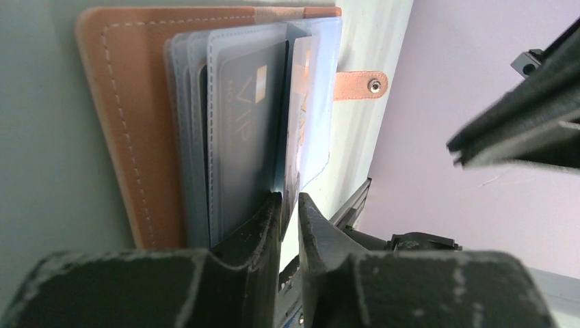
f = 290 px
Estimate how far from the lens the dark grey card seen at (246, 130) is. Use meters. 0.10
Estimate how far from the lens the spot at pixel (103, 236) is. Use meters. 0.07
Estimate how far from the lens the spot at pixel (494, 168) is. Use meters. 0.60
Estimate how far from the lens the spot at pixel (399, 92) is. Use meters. 0.65
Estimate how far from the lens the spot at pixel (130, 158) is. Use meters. 0.07
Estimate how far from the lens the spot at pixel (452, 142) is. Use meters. 0.12
